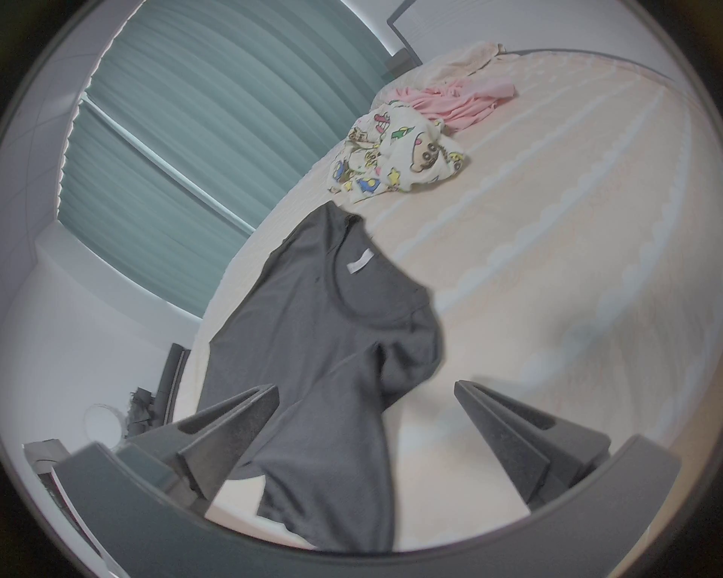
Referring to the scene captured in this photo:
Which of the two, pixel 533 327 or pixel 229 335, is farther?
pixel 229 335

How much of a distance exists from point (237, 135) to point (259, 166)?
0.296 metres

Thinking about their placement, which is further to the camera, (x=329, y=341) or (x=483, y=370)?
(x=329, y=341)

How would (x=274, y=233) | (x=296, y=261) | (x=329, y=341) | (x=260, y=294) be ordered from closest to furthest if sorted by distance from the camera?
(x=329, y=341), (x=296, y=261), (x=260, y=294), (x=274, y=233)

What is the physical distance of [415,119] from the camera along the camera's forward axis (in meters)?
0.218

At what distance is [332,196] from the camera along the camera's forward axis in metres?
0.440

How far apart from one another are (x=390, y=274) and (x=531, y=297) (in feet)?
0.388

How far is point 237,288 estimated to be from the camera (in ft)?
2.166

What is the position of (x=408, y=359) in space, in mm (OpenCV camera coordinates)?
(33, 49, 129)

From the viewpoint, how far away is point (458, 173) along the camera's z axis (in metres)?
0.197

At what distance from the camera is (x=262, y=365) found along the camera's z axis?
26.0 cm

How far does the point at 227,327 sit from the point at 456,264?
55.8 cm

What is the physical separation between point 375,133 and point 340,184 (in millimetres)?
130

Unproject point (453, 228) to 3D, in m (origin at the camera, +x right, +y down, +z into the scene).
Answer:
(0.086, -0.056, 0.167)

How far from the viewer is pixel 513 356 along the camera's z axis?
0.091 m

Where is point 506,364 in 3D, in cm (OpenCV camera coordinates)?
(8.3, 4.3, 9.1)

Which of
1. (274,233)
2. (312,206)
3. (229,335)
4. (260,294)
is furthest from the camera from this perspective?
(274,233)

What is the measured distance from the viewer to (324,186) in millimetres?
562

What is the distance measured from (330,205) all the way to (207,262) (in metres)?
1.983

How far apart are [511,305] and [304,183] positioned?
1030 millimetres

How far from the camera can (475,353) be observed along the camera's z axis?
0.349 ft

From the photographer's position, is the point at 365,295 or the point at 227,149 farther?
the point at 227,149

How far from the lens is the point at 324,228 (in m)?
0.309
